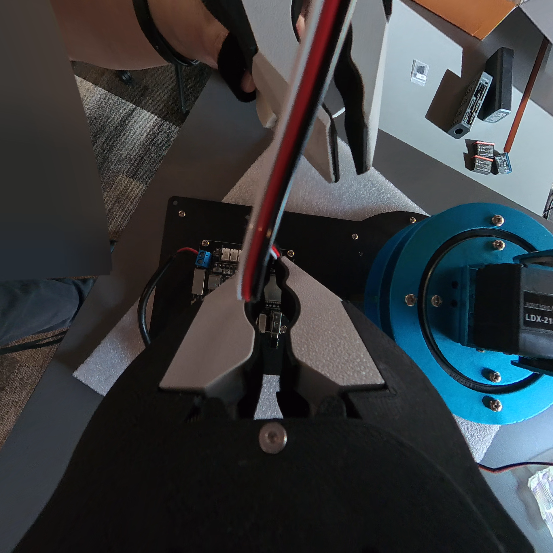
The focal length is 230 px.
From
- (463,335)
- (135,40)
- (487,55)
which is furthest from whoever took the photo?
(487,55)

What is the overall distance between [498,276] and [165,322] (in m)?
0.201

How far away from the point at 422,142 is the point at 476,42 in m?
0.359

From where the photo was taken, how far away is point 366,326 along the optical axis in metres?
0.083

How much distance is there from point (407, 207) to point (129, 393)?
0.238 metres

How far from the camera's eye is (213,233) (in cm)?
18.3

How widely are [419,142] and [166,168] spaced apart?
0.688 meters

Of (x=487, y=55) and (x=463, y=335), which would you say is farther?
(x=487, y=55)

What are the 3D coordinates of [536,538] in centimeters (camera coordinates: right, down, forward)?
(23.1, 23.3, 20.6)

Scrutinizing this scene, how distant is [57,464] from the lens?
0.166m

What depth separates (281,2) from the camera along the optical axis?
0.329 ft

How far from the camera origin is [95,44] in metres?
0.208

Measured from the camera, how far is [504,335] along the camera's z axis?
0.340 ft

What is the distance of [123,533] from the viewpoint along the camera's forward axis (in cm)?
3.8

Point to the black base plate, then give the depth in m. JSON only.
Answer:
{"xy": [323, 230], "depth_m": 0.194}

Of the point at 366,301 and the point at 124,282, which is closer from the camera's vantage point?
the point at 366,301

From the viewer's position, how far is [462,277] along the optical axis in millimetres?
126

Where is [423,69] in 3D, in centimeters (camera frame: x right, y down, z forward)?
(40.1, -56.5, 63.2)
